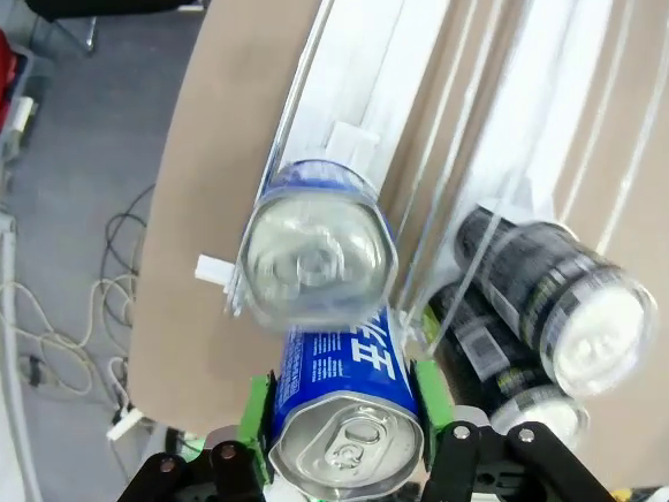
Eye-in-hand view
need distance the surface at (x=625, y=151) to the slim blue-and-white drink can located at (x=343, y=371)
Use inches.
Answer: Around 11.4 in
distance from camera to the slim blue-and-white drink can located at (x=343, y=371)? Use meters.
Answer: Around 0.123 m
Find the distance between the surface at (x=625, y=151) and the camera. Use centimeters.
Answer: Around 26.4 cm
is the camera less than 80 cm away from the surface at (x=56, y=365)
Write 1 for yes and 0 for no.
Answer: 0
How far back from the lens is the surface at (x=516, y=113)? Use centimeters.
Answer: Around 24.9 cm
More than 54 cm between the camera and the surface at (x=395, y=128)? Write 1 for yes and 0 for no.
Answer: 0
